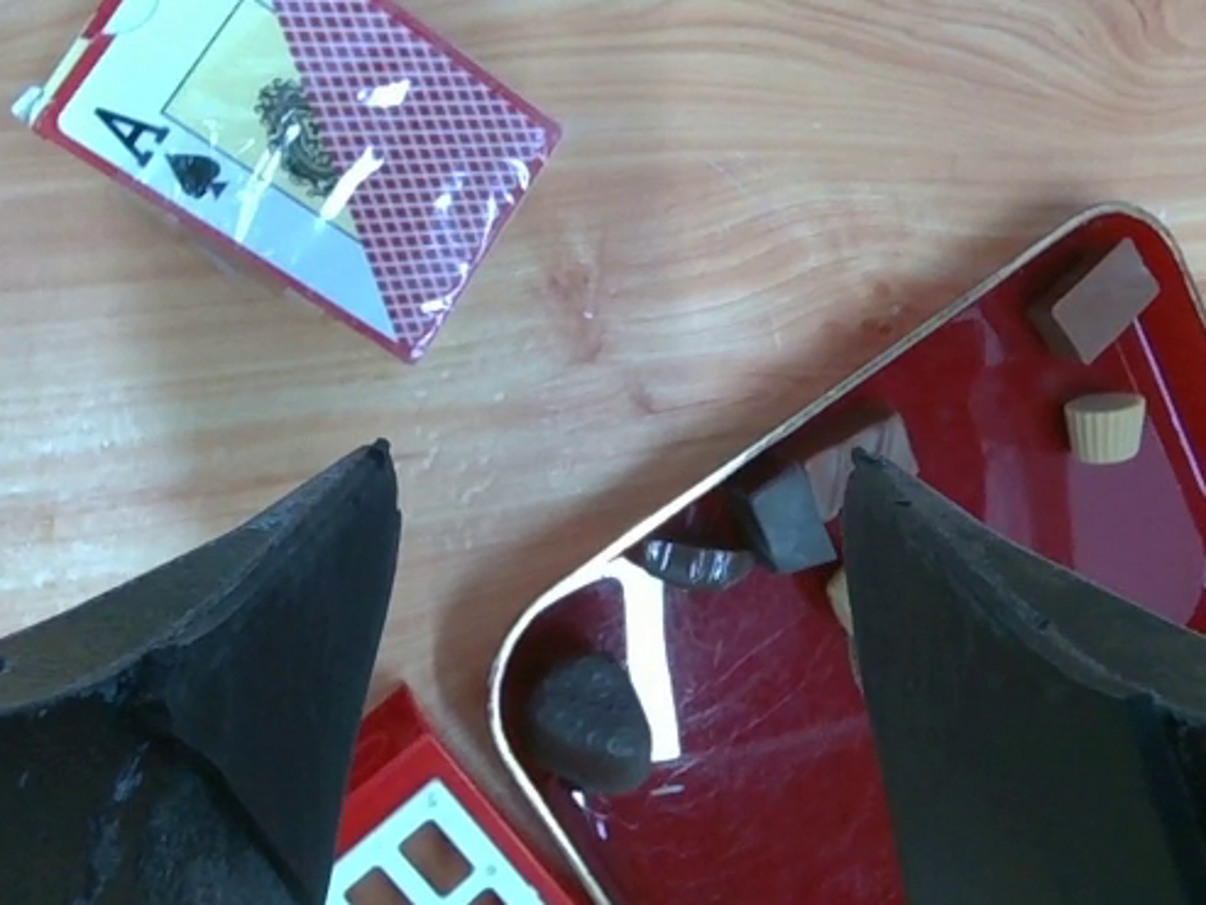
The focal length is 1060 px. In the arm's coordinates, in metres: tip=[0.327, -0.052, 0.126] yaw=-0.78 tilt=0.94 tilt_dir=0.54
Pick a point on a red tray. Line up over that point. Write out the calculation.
Red tray: at (749, 837)
Going straight down, the gripper lands at: (461, 419)
Error right in the image ~ 0.081 m
Error up in the image ~ -0.115 m
Image right, in the arm's axes = (cos(yaw), sin(yaw)) = (cos(-0.78), sin(-0.78)) = (0.711, -0.703)
Image up, in the arm's axes = (-sin(yaw), cos(yaw)) = (0.703, 0.711)
Move = error right * image right + error up * image up = 0.081 * (0.711, -0.703) + (-0.115) * (0.703, 0.711) = (-0.023, -0.139) m
New position = tip + move = (0.327, -0.052) + (-0.023, -0.139) = (0.304, -0.191) m
Length of the move = sqrt((-0.023)**2 + (-0.139)**2) = 0.141 m
Already lined up (within 0.02 m)? 0.141 >= 0.02, so no
